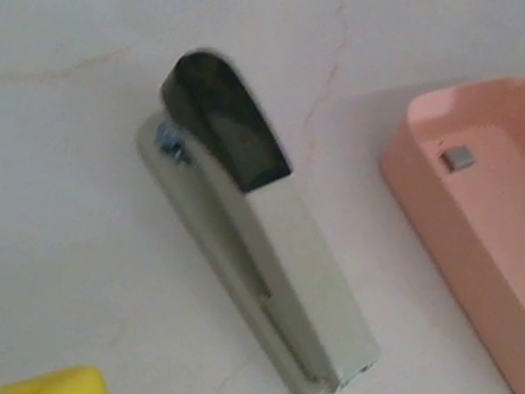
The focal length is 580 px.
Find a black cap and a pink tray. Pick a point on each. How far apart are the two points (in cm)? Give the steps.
Black cap: pixel (230, 124), depth ≈ 22.7 cm
Pink tray: pixel (463, 269), depth ≈ 28.6 cm
Gap in the image plane ≈ 12.2 cm
Depth gap = 28.6 - 22.7 = 5.9 cm
Straight-line distance = √(gap in the image plane² + depth gap²) = √(12.2² + 5.9²) = 13.6 cm
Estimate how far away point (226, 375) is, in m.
0.231
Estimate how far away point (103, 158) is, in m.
0.259
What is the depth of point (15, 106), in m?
0.253
